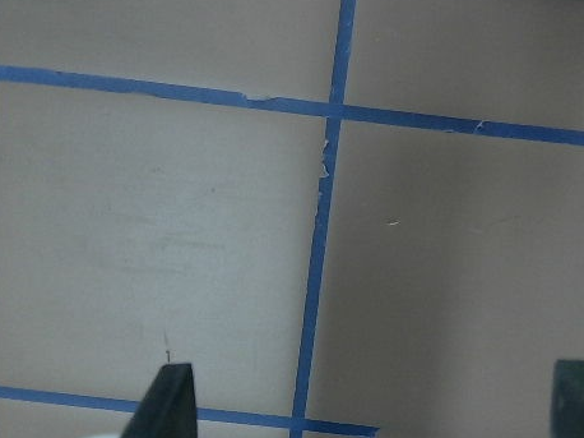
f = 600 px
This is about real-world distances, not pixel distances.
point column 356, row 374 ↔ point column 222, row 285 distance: 11.9 cm
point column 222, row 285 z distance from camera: 42.9 cm
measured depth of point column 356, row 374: 43.8 cm
